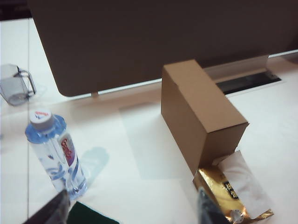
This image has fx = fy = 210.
To line the gripper up with the sponge at (91, 215), it needs to move 0.115 meters to the left.
In the pointing direction, the distance still to close between the jaws and the sponge at (91, 215) is 0.203 meters.
According to the wrist camera, the sponge at (91, 215) sits relative to the claw's center line at 0.303 meters down.
